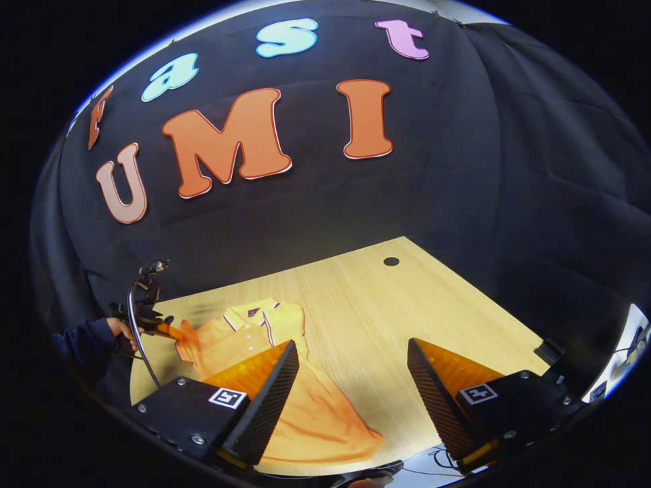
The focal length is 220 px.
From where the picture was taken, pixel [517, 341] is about 298 millimetres away.
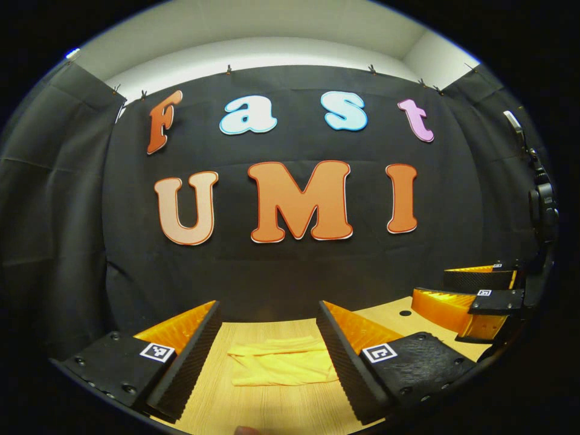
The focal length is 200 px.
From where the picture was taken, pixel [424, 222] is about 685 millimetres away.
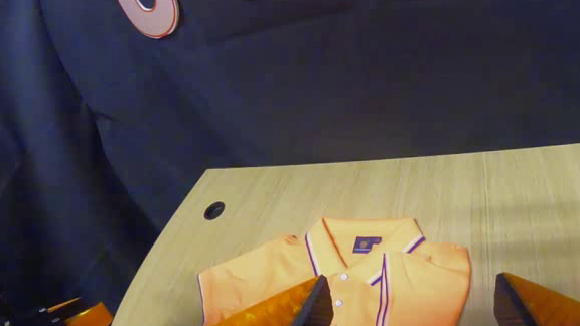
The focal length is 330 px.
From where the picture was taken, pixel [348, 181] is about 579 millimetres away.
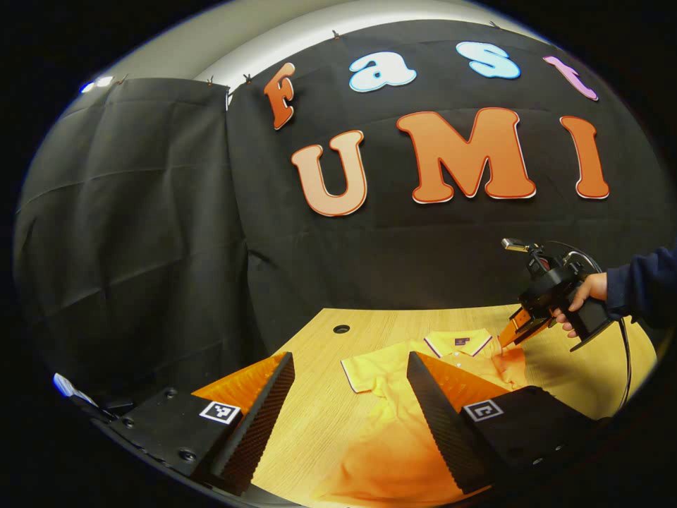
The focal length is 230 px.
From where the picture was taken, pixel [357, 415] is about 331 millimetres away.
